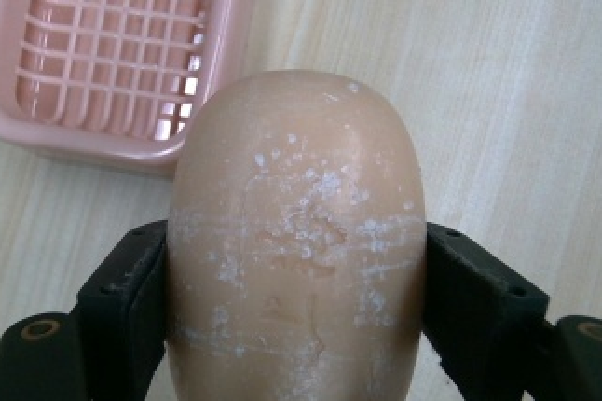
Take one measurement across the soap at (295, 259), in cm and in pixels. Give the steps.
True size ≈ 5.2 cm
Edges: (168, 259), (424, 259)
Size in pixels = 424 - 168 = 256 px
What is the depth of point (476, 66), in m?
0.16
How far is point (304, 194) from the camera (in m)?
0.07
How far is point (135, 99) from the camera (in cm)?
14.8
